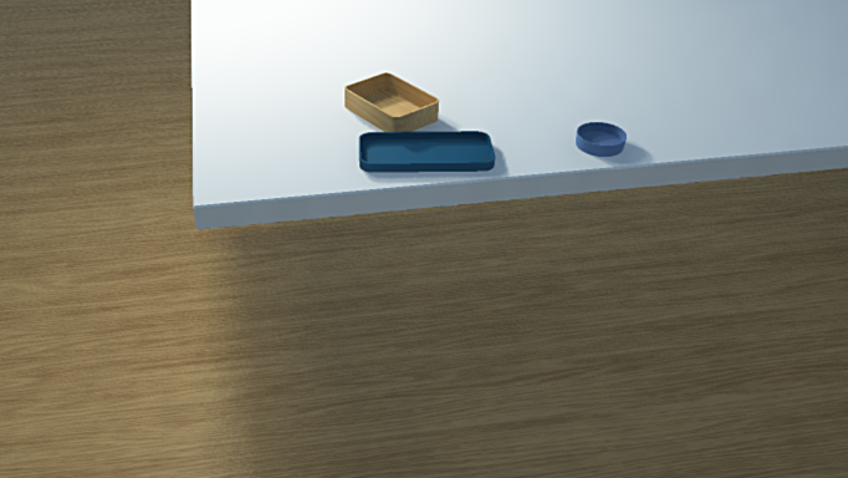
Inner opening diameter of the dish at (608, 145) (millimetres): 52
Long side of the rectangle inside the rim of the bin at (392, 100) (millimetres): 97
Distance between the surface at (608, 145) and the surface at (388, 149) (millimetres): 243
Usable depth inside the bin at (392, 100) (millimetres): 23
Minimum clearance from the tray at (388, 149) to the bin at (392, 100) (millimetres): 8
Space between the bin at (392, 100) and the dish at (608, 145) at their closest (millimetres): 158
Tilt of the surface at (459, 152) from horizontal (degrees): 0
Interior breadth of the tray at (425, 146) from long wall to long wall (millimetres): 64
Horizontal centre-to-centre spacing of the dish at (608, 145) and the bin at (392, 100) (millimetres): 243
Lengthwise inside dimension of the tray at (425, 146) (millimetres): 141
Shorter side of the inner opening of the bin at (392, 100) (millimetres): 67
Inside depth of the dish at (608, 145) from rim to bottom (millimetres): 11
